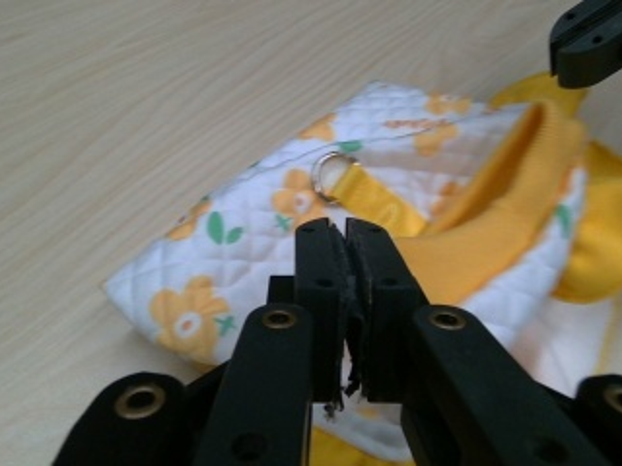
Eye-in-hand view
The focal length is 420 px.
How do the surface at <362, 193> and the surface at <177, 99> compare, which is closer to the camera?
The surface at <362, 193>

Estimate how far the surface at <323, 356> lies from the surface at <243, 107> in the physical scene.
214 mm

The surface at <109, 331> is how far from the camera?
171 mm

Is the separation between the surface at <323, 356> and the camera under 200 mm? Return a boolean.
True

